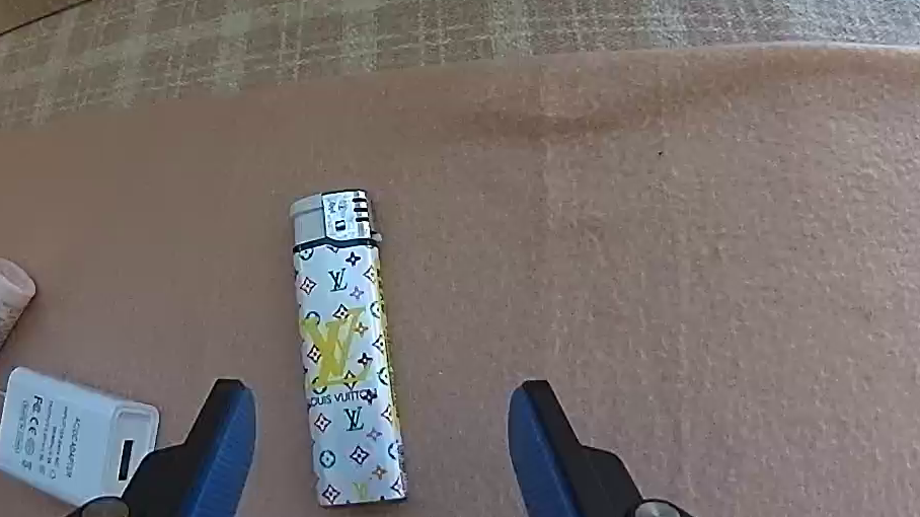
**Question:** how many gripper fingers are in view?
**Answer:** two

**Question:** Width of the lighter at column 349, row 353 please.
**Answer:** That'd be about 23 millimeters.

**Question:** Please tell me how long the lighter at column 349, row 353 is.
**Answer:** Probably 81 millimeters.

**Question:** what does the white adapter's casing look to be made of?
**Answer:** hard plastic

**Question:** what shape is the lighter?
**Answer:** It's a long, narrow rectangular block.

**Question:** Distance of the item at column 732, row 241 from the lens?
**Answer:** Maybe 142 millimeters.

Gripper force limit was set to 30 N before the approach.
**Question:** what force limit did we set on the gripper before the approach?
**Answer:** 30 N

